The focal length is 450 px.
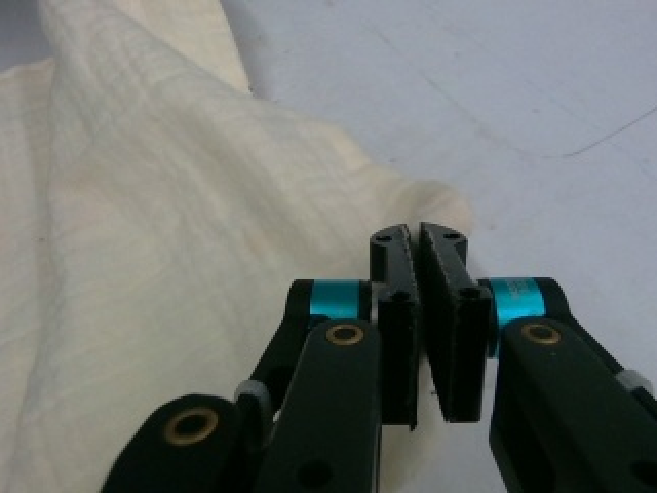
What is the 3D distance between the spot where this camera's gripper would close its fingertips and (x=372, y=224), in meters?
0.031

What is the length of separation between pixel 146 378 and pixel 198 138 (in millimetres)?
87

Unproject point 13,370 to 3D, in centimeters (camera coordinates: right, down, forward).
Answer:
(-10.6, 4.2, 16.0)

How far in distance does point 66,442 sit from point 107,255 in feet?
0.236

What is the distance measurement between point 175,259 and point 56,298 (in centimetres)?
4.2

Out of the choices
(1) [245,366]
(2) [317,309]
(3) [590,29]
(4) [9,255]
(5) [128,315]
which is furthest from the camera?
(3) [590,29]

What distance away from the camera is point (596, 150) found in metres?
0.175

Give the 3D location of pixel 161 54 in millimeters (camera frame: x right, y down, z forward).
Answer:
(-67, -78, 186)

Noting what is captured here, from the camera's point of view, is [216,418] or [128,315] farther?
[128,315]

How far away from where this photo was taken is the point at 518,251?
0.157 m

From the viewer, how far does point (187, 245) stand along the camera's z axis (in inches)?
6.65

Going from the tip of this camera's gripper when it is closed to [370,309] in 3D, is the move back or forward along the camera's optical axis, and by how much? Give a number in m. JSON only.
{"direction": "back", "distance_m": 0.025}

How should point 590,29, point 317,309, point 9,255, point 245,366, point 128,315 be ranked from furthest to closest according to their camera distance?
point 590,29, point 9,255, point 128,315, point 245,366, point 317,309

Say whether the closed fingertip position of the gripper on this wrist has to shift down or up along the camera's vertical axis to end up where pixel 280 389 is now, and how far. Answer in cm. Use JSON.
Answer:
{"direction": "down", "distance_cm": 1.7}

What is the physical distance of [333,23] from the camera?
0.239 meters

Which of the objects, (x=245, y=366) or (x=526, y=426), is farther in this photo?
(x=245, y=366)

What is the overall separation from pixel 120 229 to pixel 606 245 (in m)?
0.181

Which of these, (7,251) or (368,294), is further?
(7,251)

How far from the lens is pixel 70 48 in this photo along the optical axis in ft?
0.626

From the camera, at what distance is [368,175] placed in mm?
150

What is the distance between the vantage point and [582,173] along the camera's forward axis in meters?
0.170

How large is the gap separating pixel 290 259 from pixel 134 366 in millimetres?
58

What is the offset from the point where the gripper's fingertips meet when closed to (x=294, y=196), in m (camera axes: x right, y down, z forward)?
(-0.030, -0.023, 0.039)

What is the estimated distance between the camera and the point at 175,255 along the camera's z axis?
0.169 metres

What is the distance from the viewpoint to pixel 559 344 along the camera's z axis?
0.213ft

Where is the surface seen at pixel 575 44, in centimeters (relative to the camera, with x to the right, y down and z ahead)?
(12.2, -10.0, 20.9)

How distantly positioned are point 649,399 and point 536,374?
0.016 metres
